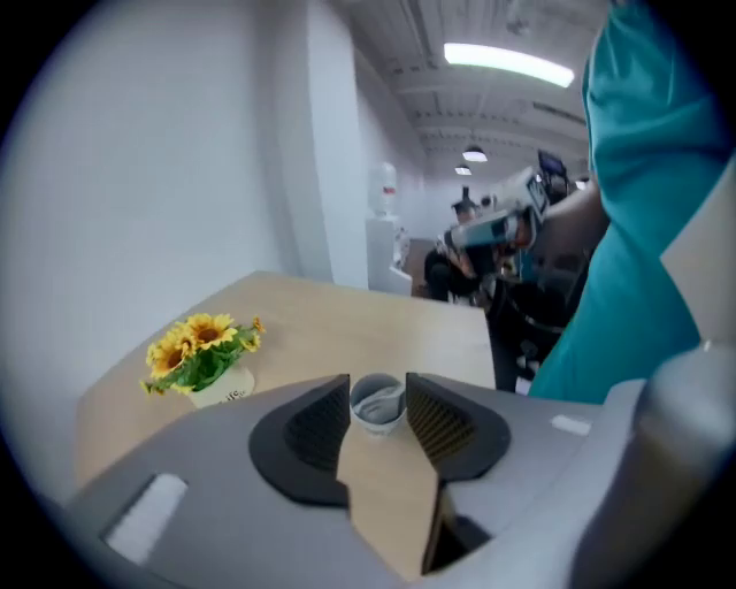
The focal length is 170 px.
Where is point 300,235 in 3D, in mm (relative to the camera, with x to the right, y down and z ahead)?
(-413, -340, 962)

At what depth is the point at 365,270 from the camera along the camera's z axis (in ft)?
4.839

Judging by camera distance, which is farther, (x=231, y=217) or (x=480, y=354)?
(x=231, y=217)

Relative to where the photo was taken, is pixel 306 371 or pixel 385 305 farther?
pixel 385 305

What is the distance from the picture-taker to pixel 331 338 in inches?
15.68

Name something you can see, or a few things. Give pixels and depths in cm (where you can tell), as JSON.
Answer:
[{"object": "pale pot", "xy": [227, 385], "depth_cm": 21.6}, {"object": "long ceiling light", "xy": [506, 63]}]

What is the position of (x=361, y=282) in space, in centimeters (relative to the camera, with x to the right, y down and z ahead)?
(-7.4, -8.5, 146.2)

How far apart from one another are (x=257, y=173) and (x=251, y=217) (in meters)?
0.226

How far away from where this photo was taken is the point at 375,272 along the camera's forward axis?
171.3cm

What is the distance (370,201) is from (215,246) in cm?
124.7

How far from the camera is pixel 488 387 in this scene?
0.888ft

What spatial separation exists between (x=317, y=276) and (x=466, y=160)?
6247 mm

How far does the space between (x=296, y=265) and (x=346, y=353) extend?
858 millimetres

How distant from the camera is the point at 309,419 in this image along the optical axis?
2.44 inches

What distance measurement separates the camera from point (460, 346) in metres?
0.362

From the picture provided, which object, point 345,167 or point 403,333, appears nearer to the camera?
point 403,333

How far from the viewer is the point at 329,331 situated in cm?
41.6

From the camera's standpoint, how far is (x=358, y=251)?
1305mm
